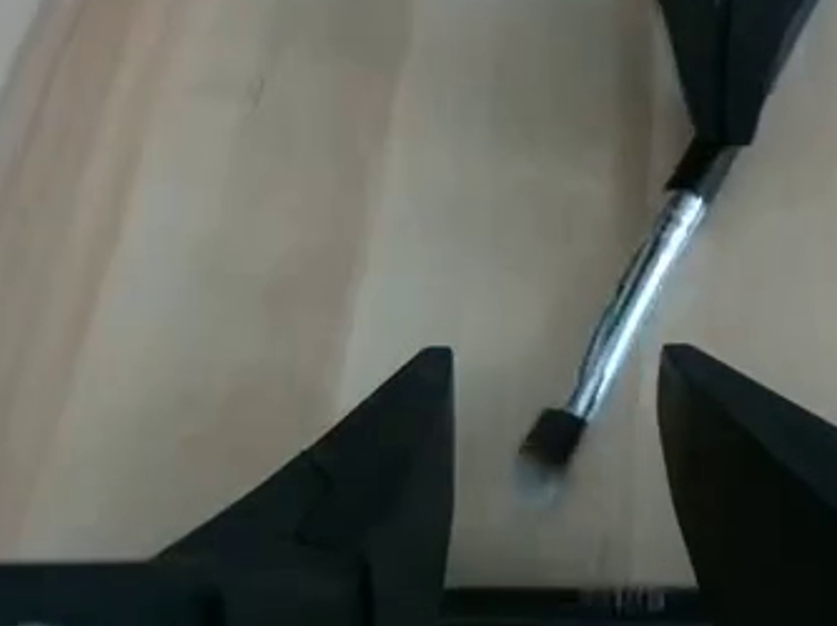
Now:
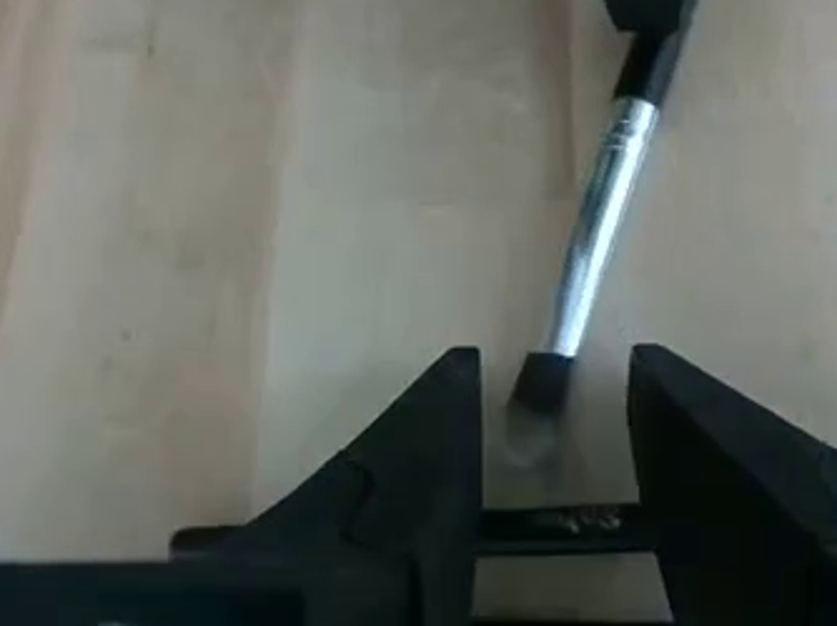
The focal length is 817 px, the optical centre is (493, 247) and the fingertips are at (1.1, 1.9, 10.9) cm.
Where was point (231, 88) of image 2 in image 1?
[327, 145]
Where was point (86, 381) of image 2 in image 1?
[163, 405]
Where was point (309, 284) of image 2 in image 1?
[383, 335]
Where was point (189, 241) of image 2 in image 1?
[275, 281]
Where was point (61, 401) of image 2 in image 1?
[136, 421]
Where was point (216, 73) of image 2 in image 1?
[314, 130]
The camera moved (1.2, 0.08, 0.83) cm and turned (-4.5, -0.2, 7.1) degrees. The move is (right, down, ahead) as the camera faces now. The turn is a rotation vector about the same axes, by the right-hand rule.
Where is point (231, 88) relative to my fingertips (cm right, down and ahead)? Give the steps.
Same point in image 1: (327, 145)
Lens distortion: small
Corrected for the turn = (327, 145) rotated by (4.5, 0.2, -7.1) degrees = (313, 101)
Parallax in x = 313 - 231 = 82 px
Pixels from centre = 313 - 493 = -180 px
Depth = (focal length * move right - pixels from centre * move ahead) / parallax = (817 * 1.2 - (-180) * 0.83) / 82 = (980.4 - (-149.4)) / 82 = 1129.8 / 82 = 13.8 cm
Right of the camera = (x - centre x) * depth / focal length = (231 - 493) * 13.8 / 817 = -4.4 cm
Down from the camera = (y - centre y) * depth / focal length = (88 - 247) * 13.8 / 817 = -2.7 cm
Offset = (right, down, depth) - fingertips = (-4.4, -2.7, 13.8) - (1.1, 1.9, 10.9) = (-5.5, -4.6, 2.9) cm
Between the fingers? no
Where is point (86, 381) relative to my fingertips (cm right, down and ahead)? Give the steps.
Same point in image 1: (163, 405)
Lens distortion: small
Corrected for the turn = (163, 405) rotated by (4.5, 0.2, -7.1) degrees = (189, 378)
Parallax in x = 189 - 86 = 103 px
Pixels from centre = 189 - 493 = -304 px
Depth = (focal length * move right - pixels from centre * move ahead) / parallax = (817 * 1.2 - (-304) * 0.83) / 103 = (980.4 - (-252.32)) / 103 = 1232.72 / 103 = 12.0 cm
Right of the camera = (x - centre x) * depth / focal length = (86 - 493) * 12.0 / 817 = -6.0 cm
Down from the camera = (y - centre y) * depth / focal length = (381 - 247) * 12.0 / 817 = 2.0 cm
Offset = (right, down, depth) - fingertips = (-6.0, 2.0, 12.0) - (1.1, 1.9, 10.9) = (-7.1, 0.1, 1.1) cm
Between the fingers? no
